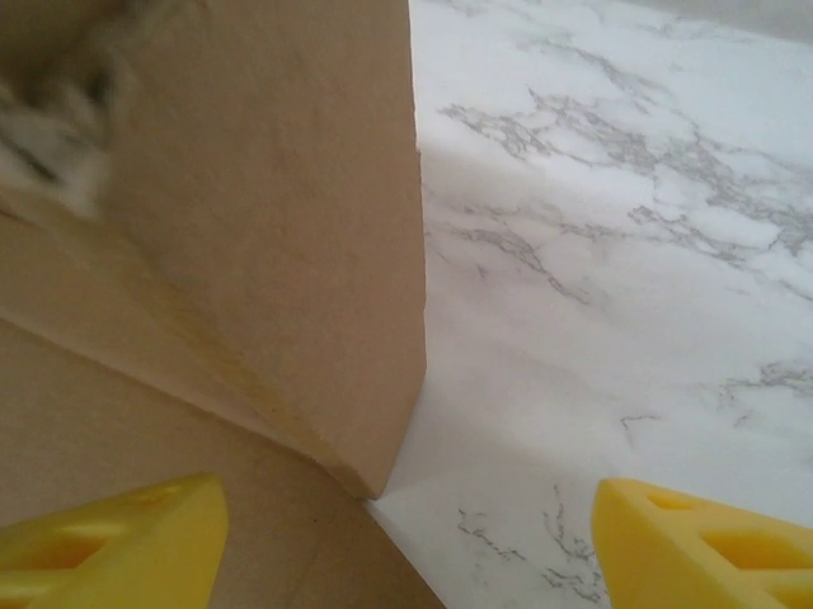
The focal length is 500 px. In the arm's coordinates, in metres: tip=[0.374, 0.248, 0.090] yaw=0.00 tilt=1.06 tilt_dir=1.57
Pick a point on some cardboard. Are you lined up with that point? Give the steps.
Cardboard: pixel (261, 227)
Spot straight below the gripper: (407, 566)
Offset right in the image: about -0.019 m
Offset up in the image: about 0.020 m
Image right, in the arm's axes = (cos(yaw), sin(yaw)) = (cos(0.00), sin(0.00)) = (1.000, 0.000)
Image up, in the arm's axes = (-sin(yaw), cos(yaw)) = (0.000, 1.000)
Move = offset right * image right + offset up * image up = -0.019 * (1.000, 0.000) + 0.020 * (0.000, 1.000) = (-0.019, 0.020) m
Goal = tip + move = (0.374, 0.248) + (-0.019, 0.020) = (0.355, 0.268) m
Length of the move = sqrt((-0.019)^2 + 0.020^2) = 0.028 m
Lined up (within 0.02 m)? 0.028 >= 0.02, so no
